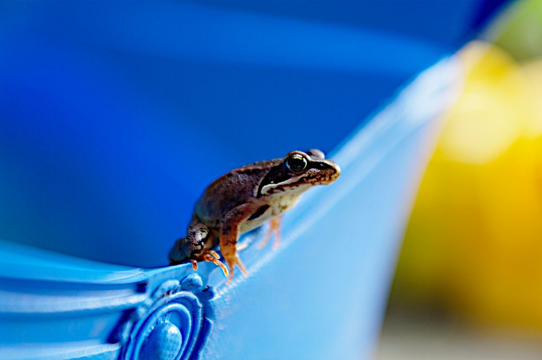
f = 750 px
[INFO] further back: pixel (338,190) or the frog located at (248,206): Pixel (338,190).
[INFO] pixel (24,298) depth from viewpoint: 5 inches.
[INFO] real distance pixel (298,269) to the frog located at (248,206): 1 inch.
[INFO] pixel (298,269) distance to camera: 7 inches.
[INFO] pixel (236,192) observed depth: 6 inches.
[INFO] straight-line distance pixel (338,190) to pixel (24,298): 3 inches.
